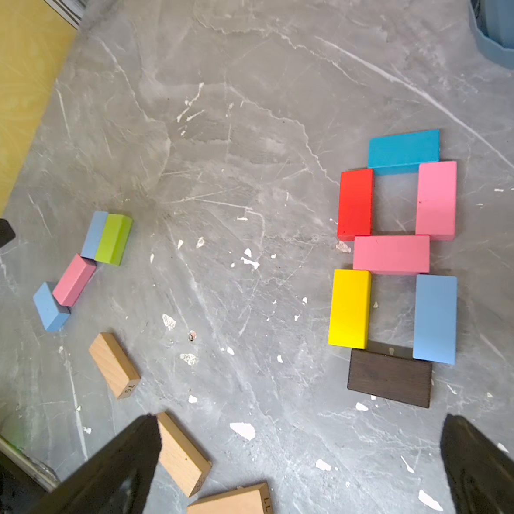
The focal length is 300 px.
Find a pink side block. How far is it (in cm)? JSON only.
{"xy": [436, 200], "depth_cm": 24.0}
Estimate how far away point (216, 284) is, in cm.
31.4
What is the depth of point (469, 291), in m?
0.230
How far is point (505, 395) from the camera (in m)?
0.207
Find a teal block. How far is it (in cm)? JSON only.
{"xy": [404, 149], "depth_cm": 26.0}
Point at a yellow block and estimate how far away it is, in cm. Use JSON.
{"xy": [350, 309], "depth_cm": 24.4}
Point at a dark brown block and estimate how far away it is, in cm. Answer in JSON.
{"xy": [390, 379], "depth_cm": 22.2}
